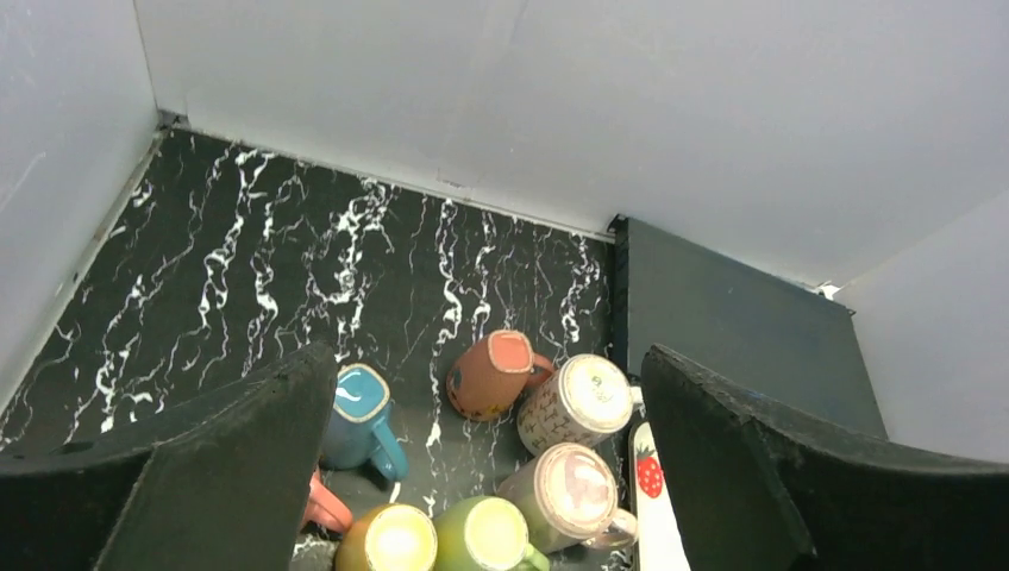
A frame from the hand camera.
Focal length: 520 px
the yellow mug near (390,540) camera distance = 40 cm.
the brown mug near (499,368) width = 7 cm.
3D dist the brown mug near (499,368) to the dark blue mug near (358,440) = 15 cm.
